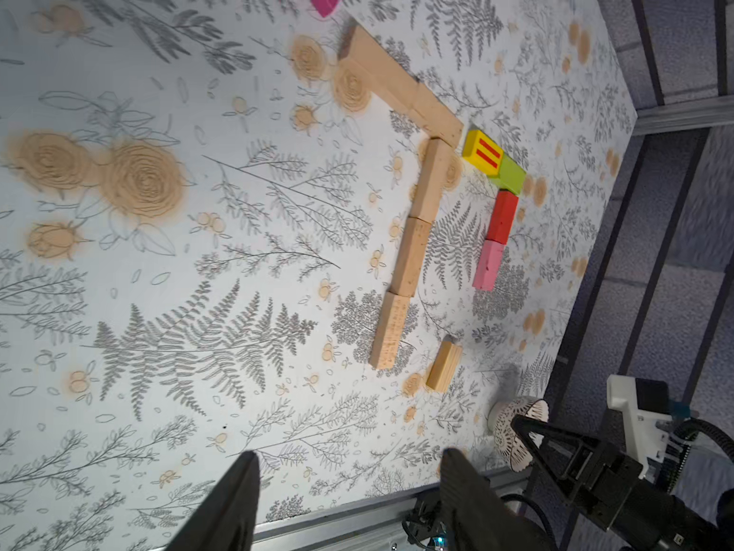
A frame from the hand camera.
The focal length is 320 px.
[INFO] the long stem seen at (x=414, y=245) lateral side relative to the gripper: right
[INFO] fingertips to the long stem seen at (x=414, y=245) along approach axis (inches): 9.5
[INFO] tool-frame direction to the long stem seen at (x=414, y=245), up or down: down
